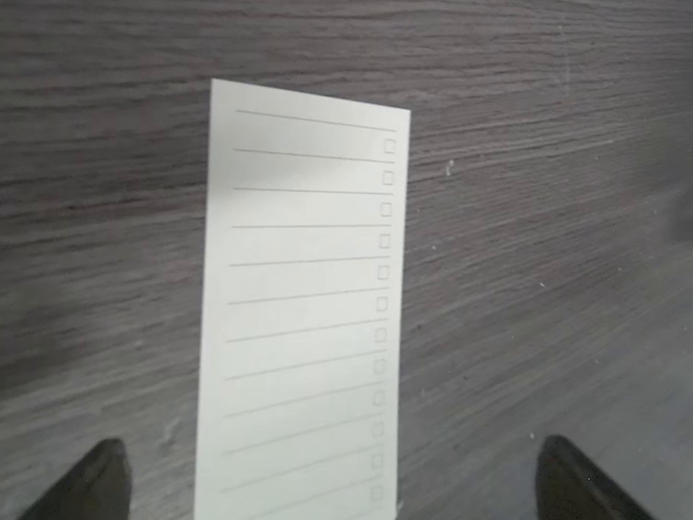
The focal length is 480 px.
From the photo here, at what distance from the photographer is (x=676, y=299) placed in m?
0.300

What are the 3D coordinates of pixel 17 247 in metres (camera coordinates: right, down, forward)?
(-0.074, -0.003, 0.104)

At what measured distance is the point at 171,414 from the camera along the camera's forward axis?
0.429ft

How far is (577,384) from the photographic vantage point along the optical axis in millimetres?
246

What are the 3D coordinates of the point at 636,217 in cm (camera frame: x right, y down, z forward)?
(15.5, -2.3, 26.3)

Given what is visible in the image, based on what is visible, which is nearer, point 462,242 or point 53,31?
point 53,31

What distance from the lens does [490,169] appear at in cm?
19.1

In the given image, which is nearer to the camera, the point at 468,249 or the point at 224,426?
the point at 224,426

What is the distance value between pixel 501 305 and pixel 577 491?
4.99 inches

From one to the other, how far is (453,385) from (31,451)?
0.140 m

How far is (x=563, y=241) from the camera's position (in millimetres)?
226

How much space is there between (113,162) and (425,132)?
0.344 ft

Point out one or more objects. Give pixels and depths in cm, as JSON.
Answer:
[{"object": "lined slip", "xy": [301, 333], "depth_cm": 15.1}]

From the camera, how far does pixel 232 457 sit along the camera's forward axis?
0.143 metres

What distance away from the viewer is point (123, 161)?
114 millimetres

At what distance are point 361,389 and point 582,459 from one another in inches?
3.45

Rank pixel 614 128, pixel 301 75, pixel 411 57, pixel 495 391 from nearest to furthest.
pixel 301 75
pixel 411 57
pixel 495 391
pixel 614 128

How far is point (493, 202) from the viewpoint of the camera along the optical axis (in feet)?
0.641
